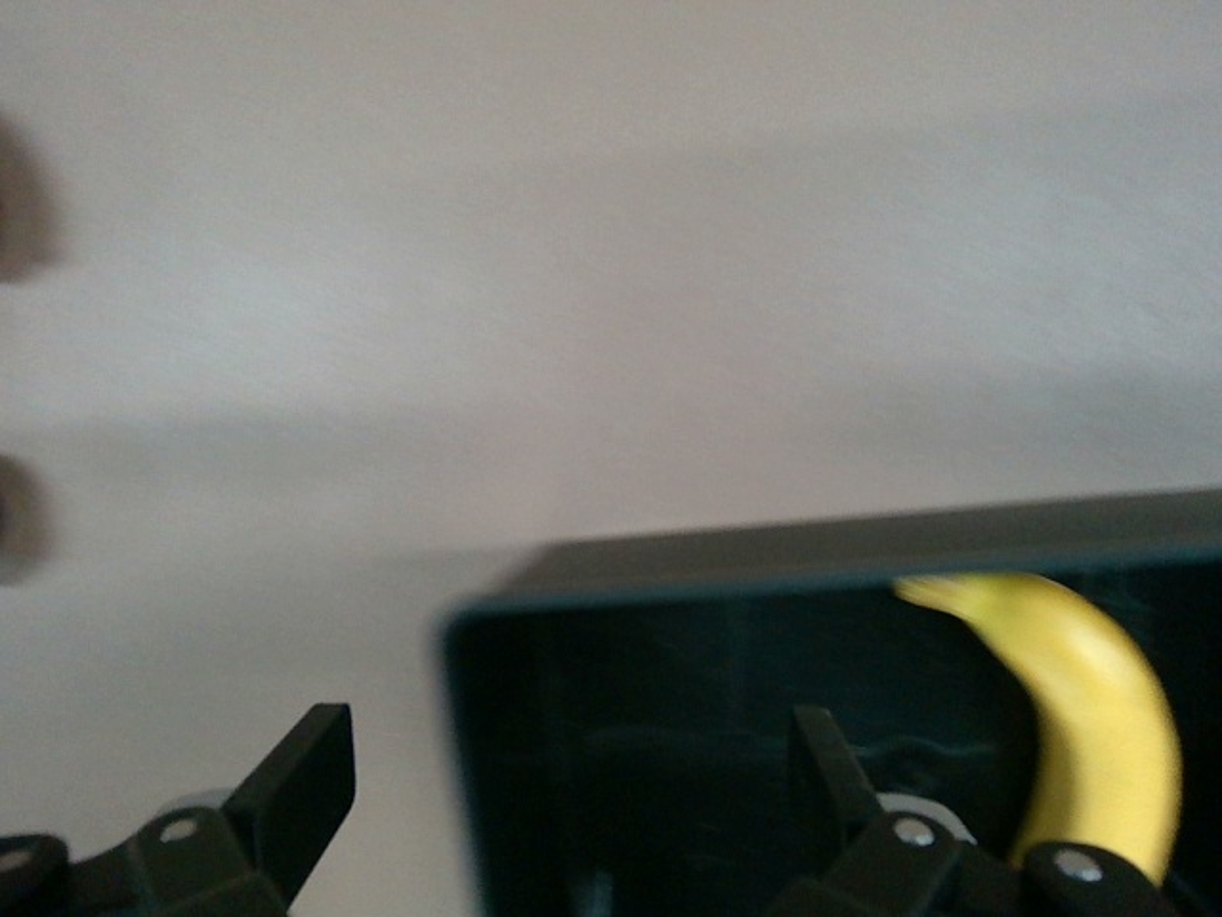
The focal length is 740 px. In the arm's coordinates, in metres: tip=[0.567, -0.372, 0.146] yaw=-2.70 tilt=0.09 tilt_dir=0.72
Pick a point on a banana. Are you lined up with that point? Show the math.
Banana: pixel (1104, 791)
Where the gripper would land: (623, 575)
Gap right in the image ≈ 0.178 m
Gap up in the image ≈ -0.072 m
Image right, in the arm's axes = (cos(yaw), sin(yaw)) = (cos(-2.70), sin(-2.70)) = (-0.904, -0.427)
Image up, in the arm's axes = (-sin(yaw), cos(yaw)) = (0.427, -0.904)
Move = gap right × image right + gap up × image up = 0.178 × (-0.904, -0.427) + (-0.072) × (0.427, -0.904) = (-0.192, -0.011) m
Goal = tip + move = (0.567, -0.372) + (-0.192, -0.011) = (0.375, -0.383) m
Length of the move = √((-0.192)² + (-0.011)²) = 0.192 m
Lined up (within 0.02 m)? 0.192 ≥ 0.02, so no
